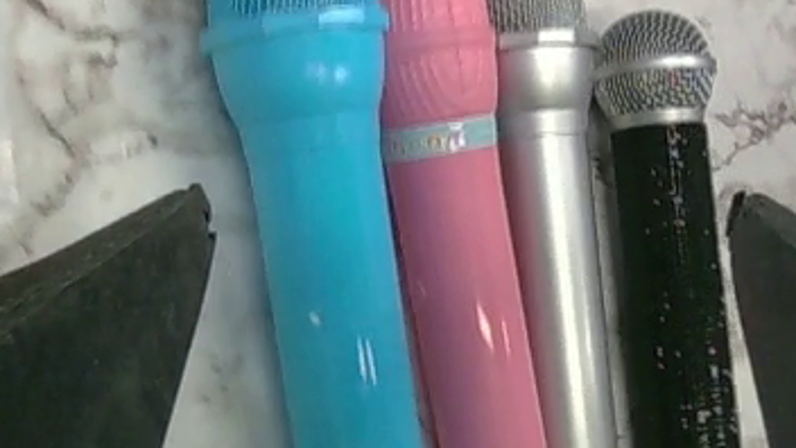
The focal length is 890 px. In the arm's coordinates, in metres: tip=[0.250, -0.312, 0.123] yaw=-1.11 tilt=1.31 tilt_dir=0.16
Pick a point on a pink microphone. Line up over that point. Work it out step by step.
Pink microphone: at (437, 112)
Spot straight below the gripper: (146, 271)
Offset right in the image: about 0.061 m
Offset up in the image: about 0.048 m
Image right, in the arm's axes = (cos(yaw), sin(yaw)) = (cos(-1.11), sin(-1.11)) = (0.445, -0.896)
Image up, in the arm's axes = (-sin(yaw), cos(yaw)) = (0.896, 0.445)
Move = offset right * image right + offset up * image up = 0.061 * (0.445, -0.896) + 0.048 * (0.896, 0.445) = (0.070, -0.033) m
Goal = tip + move = (0.250, -0.312) + (0.070, -0.033) = (0.320, -0.345) m
Distance to move = sqrt(0.070^2 + (-0.033)^2) = 0.077 m
Lined up to begin with (within 0.02 m)? 0.077 >= 0.02, so no
